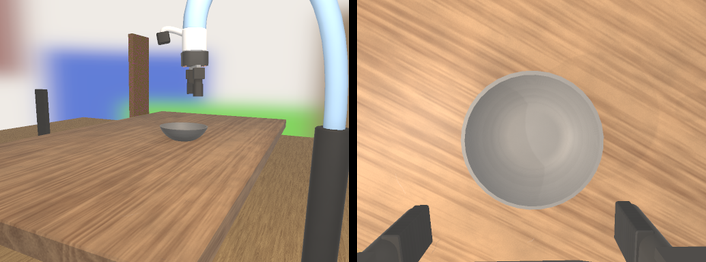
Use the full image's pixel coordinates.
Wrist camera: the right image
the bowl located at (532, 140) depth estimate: 217 millimeters
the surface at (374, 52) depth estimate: 211 millimeters
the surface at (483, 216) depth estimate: 238 millimeters
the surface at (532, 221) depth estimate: 237 millimeters
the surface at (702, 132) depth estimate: 216 millimeters
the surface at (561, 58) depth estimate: 207 millimeters
